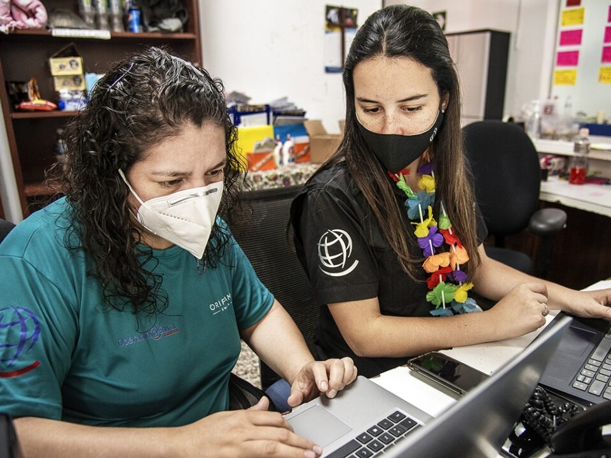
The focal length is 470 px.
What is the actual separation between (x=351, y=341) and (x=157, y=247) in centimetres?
46

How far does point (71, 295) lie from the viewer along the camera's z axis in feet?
2.56

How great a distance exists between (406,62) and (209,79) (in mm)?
441

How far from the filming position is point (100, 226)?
813mm

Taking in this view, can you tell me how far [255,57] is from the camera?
306 centimetres

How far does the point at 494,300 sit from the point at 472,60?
2.46m

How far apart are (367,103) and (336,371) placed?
0.62 metres

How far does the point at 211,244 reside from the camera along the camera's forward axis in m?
1.01

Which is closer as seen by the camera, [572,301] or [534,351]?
[534,351]

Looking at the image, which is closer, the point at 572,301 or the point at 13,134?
the point at 572,301

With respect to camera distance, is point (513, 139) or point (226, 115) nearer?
point (226, 115)

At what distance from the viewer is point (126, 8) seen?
2488mm

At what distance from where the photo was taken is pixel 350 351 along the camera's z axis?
1124 mm

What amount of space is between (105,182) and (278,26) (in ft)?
8.57

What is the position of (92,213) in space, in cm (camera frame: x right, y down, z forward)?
(-37, -3, 82)

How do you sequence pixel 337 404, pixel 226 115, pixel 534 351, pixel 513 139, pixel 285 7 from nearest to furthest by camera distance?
pixel 534 351 → pixel 337 404 → pixel 226 115 → pixel 513 139 → pixel 285 7

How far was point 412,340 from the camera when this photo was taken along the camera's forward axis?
3.25 feet

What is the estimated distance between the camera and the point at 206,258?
997 mm

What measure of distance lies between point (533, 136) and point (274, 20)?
1877mm

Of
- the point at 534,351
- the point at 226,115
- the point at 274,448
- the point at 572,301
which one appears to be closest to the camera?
the point at 534,351

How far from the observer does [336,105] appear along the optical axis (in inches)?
136

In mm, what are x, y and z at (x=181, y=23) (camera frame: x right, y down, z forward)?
(-683, -1134, 2602)

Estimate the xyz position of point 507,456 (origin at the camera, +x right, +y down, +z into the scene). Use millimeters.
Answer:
(284, 321, 651)
